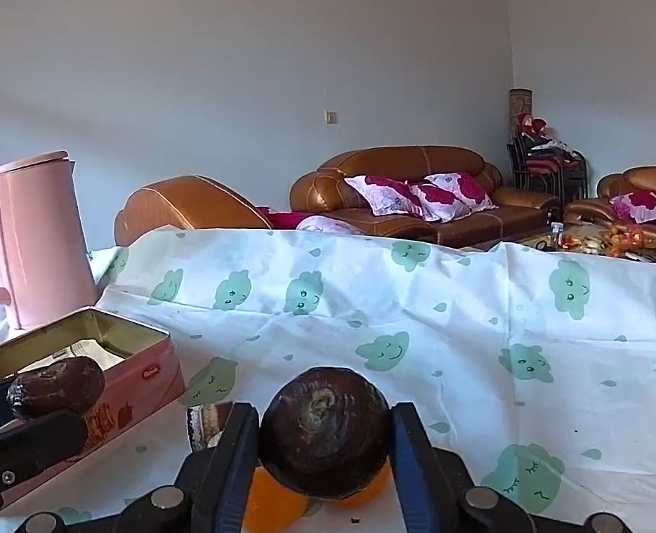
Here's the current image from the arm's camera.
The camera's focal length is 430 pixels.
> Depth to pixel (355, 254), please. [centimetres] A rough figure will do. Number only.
48
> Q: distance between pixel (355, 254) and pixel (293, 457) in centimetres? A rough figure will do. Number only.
38
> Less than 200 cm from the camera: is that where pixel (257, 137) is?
no
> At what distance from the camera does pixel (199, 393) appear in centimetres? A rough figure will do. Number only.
32
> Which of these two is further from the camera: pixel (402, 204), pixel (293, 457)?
pixel (402, 204)
